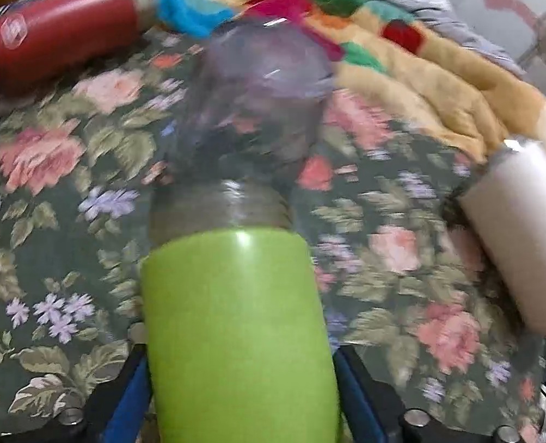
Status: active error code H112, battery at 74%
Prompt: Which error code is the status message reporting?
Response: H112

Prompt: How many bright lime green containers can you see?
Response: Just one

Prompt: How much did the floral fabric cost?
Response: I can't tell its price from the photo.

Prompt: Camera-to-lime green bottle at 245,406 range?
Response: 0.075 m.

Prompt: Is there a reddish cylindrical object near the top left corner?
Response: Yes, there is

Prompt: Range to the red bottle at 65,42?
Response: 0.165 m.

